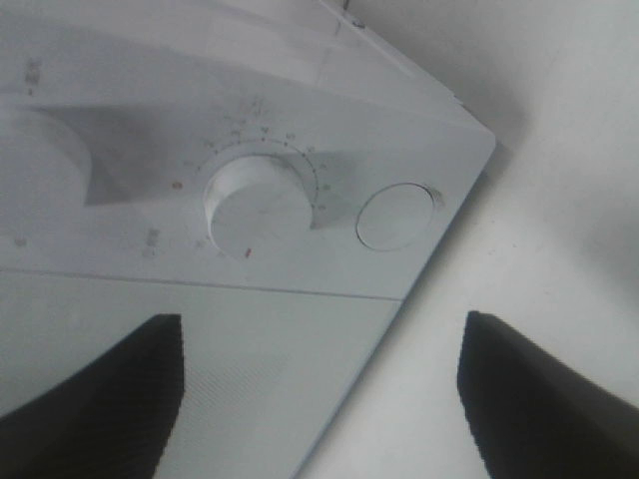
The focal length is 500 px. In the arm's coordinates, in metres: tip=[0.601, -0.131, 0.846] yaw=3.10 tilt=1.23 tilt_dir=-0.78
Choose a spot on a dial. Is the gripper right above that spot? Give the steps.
Dial: at (261, 205)
Where the gripper would land: (610, 361)
Error right in the image ~ -0.038 m
Error up in the image ~ 0.050 m
Image right, in the arm's axes = (cos(yaw), sin(yaw)) = (cos(3.10), sin(3.10)) = (-0.999, 0.042)
Image up, in the arm's axes = (-sin(yaw), cos(yaw)) = (-0.042, -0.999)
Move = error right * image right + error up * image up = -0.038 * (-0.999, 0.042) + 0.050 * (-0.042, -0.999) = (0.036, -0.052) m
Target = tip + move = (0.601, -0.131) + (0.036, -0.052) = (0.637, -0.183) m
Distance to move = sqrt(0.036**2 + (-0.052)**2) = 0.063 m
Lined up (within 0.02 m)? 0.063 >= 0.02, so no
